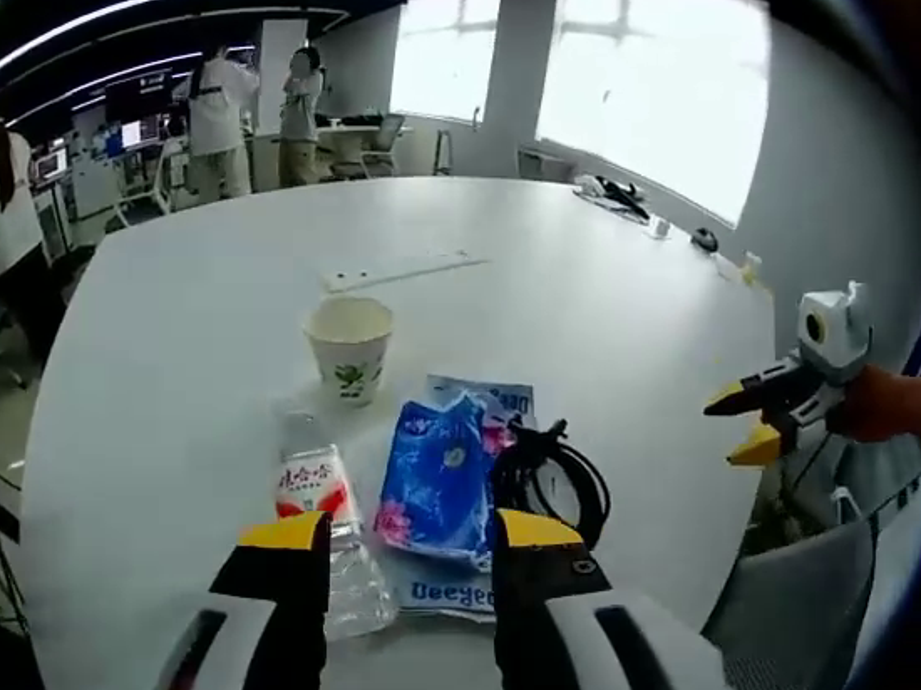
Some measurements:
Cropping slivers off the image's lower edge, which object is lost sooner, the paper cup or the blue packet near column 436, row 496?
The blue packet
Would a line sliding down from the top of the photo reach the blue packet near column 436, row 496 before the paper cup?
No
